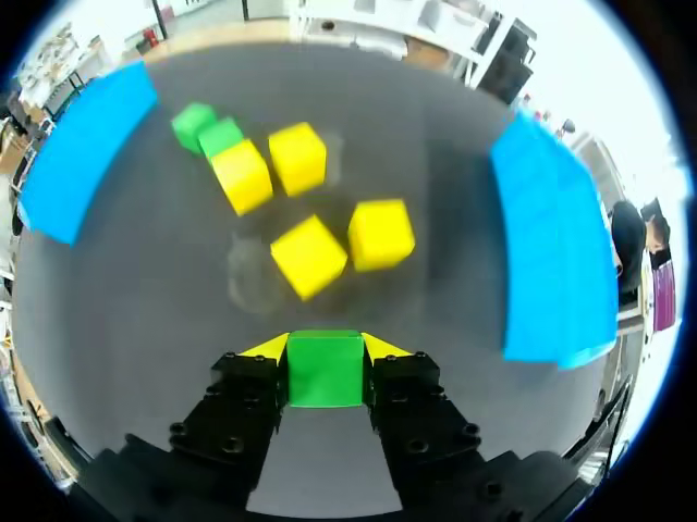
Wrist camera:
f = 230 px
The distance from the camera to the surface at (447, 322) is 14 cm.
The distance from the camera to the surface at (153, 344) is 12 cm.
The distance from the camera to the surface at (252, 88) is 19 cm.
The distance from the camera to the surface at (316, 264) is 12 cm.
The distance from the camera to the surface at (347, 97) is 19 cm.
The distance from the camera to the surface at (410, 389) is 7 cm.
